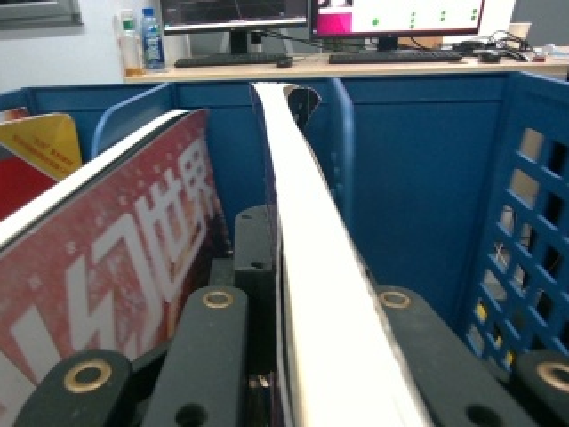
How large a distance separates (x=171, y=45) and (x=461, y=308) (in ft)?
5.41

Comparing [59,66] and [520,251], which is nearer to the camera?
[520,251]

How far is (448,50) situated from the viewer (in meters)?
1.51

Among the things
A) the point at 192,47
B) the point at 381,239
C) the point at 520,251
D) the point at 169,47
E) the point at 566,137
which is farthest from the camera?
the point at 192,47

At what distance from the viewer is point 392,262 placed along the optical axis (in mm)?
233

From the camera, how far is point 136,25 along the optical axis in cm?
126.3

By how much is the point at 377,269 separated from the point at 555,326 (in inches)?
3.71

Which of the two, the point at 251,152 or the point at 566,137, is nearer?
the point at 566,137

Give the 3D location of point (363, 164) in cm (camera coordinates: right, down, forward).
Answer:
(4.1, -2.6, 20.6)

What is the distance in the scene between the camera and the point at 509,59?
130.9 cm

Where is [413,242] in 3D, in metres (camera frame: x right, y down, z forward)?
(0.073, 0.017, 0.226)

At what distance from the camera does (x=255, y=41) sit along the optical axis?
1761mm

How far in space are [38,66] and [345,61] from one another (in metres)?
1.06

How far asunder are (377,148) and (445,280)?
3.65 inches

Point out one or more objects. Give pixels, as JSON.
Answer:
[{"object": "thin white-edged book", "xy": [312, 267]}]

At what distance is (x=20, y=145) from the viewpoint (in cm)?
17.6

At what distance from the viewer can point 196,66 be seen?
142.6 centimetres

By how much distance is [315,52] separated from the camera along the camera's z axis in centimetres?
176.3
